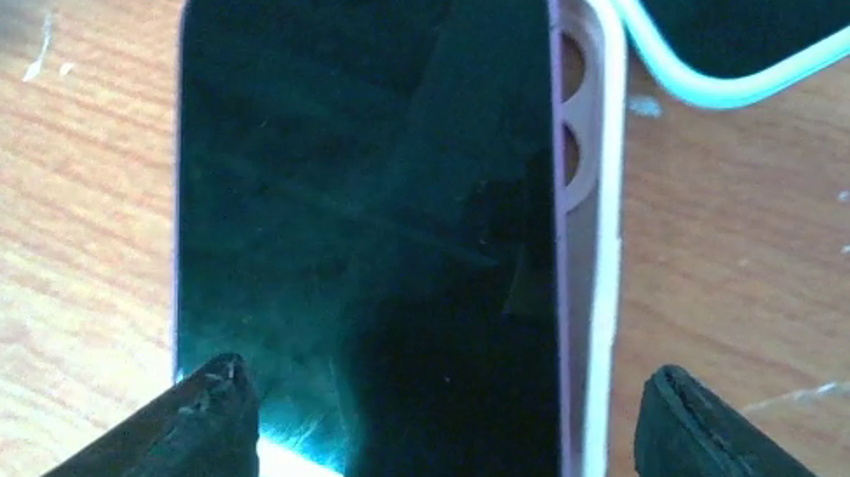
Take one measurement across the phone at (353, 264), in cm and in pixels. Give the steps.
Real span ~ 7.2 cm
Endpoints: (178, 270), (563, 258)
Span in the image = sqrt((563 - 178)**2 + (270 - 258)**2) = 385 px
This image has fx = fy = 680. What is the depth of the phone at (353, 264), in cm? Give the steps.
Distance = focal length * real span / span in the image = 680 * 7.2 / 385 = 12.7 cm
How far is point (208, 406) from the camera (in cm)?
7.7
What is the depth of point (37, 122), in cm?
16.8
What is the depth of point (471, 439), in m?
0.114
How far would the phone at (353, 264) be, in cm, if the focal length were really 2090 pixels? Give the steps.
Distance = focal length * real span / span in the image = 2090 * 7.2 / 385 = 39.1 cm
